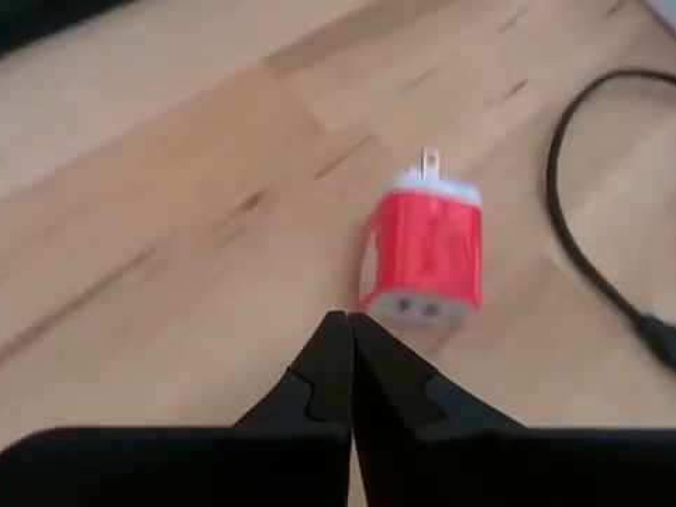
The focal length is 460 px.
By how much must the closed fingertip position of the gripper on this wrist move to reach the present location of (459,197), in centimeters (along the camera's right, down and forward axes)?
(3.5, -3.8, 3.5)

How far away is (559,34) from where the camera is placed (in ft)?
0.759

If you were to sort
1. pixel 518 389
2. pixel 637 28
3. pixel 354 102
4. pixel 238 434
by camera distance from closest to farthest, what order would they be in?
pixel 238 434 < pixel 518 389 < pixel 354 102 < pixel 637 28

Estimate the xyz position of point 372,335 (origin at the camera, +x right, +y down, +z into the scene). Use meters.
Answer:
(0.007, 0.017, 0.092)

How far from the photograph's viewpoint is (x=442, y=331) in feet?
0.520

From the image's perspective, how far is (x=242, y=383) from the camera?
0.137 metres

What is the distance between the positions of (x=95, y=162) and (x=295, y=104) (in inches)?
3.04

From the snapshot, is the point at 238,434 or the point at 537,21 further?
the point at 537,21

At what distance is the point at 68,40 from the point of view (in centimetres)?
16.7

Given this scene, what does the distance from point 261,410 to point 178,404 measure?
81 mm

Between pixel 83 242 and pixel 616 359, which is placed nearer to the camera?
pixel 83 242

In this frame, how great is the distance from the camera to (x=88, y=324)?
13.2 cm

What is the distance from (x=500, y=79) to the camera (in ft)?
0.691

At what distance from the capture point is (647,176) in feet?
0.682

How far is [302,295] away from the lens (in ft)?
0.498

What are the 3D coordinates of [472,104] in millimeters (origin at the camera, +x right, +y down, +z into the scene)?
(57, -64, 201)

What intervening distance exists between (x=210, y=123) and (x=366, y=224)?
2.72 inches

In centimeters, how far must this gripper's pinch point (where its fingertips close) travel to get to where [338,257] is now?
5.4

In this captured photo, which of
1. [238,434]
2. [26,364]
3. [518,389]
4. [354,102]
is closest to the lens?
[238,434]

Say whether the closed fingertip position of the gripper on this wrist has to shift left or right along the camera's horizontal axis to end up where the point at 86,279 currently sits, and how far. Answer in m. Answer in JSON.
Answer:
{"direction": "left", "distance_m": 0.081}

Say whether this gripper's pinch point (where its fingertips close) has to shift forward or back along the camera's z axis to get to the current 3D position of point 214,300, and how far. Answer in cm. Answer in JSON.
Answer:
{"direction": "forward", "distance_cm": 3.4}

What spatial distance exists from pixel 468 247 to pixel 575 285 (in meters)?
0.065

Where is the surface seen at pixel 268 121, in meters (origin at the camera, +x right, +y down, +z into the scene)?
(-0.027, -0.050, 0.174)

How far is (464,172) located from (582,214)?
0.052m

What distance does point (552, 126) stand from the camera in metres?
0.207

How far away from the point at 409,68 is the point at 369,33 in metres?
0.024
